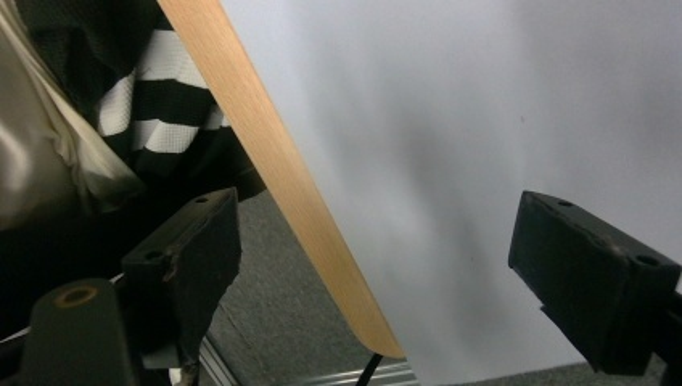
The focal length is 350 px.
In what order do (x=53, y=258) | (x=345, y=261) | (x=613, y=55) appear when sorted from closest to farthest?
1. (x=613, y=55)
2. (x=345, y=261)
3. (x=53, y=258)

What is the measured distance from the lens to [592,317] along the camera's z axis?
7.0 centimetres

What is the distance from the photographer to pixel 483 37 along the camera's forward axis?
123mm

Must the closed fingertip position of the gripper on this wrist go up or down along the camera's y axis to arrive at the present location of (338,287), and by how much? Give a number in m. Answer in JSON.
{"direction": "down", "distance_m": 0.045}

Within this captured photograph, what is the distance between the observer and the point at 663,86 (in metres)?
0.118

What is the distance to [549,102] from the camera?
12.7cm

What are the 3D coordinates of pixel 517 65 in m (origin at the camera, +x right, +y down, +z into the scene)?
(0.063, -0.046, 0.125)

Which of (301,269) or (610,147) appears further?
(301,269)

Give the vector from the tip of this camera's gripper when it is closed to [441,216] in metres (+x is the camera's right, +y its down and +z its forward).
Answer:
(0.035, 0.004, 0.039)

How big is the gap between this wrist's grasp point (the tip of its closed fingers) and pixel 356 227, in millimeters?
50

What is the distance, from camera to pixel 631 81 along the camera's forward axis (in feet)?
0.390

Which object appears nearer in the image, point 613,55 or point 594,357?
point 594,357

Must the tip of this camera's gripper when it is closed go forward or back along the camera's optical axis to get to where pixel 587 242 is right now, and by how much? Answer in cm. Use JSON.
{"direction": "back", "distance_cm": 4.2}

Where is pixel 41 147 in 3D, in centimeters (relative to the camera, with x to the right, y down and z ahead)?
(-19.2, -2.9, 22.2)

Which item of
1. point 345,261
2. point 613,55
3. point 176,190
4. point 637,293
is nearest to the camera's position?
point 637,293

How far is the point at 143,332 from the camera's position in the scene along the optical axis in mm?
65

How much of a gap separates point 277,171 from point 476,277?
108mm

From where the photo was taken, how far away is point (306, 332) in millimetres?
935

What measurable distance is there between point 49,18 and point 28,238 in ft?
0.552

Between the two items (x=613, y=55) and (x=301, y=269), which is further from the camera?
(x=301, y=269)

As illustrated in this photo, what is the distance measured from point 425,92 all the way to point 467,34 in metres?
0.024

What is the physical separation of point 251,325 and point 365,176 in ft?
3.047

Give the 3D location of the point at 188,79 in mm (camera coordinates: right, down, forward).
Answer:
(-92, -69, 212)

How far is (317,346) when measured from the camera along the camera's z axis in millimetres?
951

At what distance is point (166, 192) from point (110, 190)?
0.042 m

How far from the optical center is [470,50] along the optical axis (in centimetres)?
12.6
